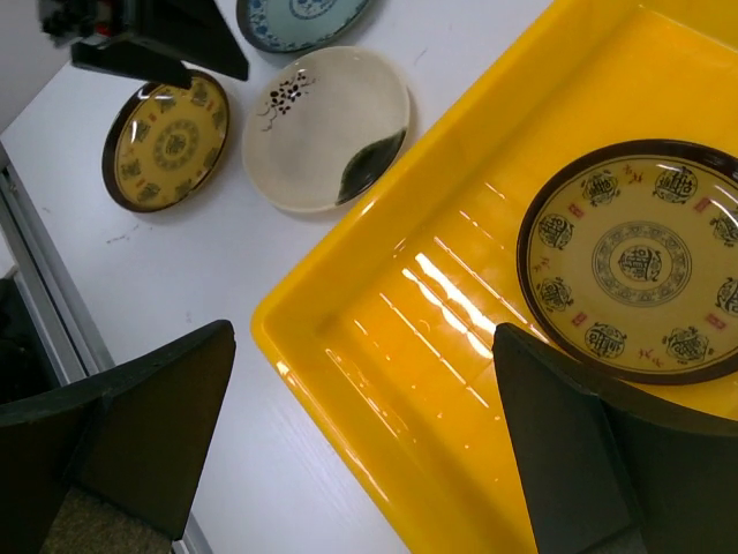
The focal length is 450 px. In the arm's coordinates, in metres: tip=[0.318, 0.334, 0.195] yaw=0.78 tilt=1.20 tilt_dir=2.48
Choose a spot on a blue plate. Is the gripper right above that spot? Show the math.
Blue plate: pixel (278, 25)
Spot straight below the gripper: (454, 375)
Offset right in the image ≈ -0.150 m
Offset up in the image ≈ 0.332 m
Image right, in the arm's axes = (cos(yaw), sin(yaw)) = (cos(0.78), sin(0.78)) = (0.711, 0.703)
Image up, in the arm's axes = (-sin(yaw), cos(yaw)) = (-0.703, 0.711)
Move = offset right × image right + offset up × image up = -0.150 × (0.711, 0.703) + 0.332 × (-0.703, 0.711) = (-0.340, 0.131) m
Goal = tip + move = (0.318, 0.334) + (-0.340, 0.131) = (-0.022, 0.465) m
Length of the move = √((-0.340)² + 0.131²) = 0.364 m
Lined up (within 0.02 m)? 0.364 ≥ 0.02, so no
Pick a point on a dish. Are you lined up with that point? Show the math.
Dish: pixel (326, 126)
Spot straight below the gripper: (454, 375)
Offset right in the image ≈ -0.098 m
Offset up in the image ≈ 0.211 m
Image right, in the arm's axes = (cos(yaw), sin(yaw)) = (cos(0.78), sin(0.78)) = (0.711, 0.703)
Image up, in the arm's axes = (-sin(yaw), cos(yaw)) = (-0.703, 0.711)
Move = offset right × image right + offset up × image up = -0.098 × (0.711, 0.703) + 0.211 × (-0.703, 0.711) = (-0.218, 0.081) m
Goal = tip + move = (0.318, 0.334) + (-0.218, 0.081) = (0.100, 0.415) m
Length of the move = √((-0.218)² + 0.081²) = 0.233 m
Lined up (within 0.02 m)? 0.233 ≥ 0.02, so no
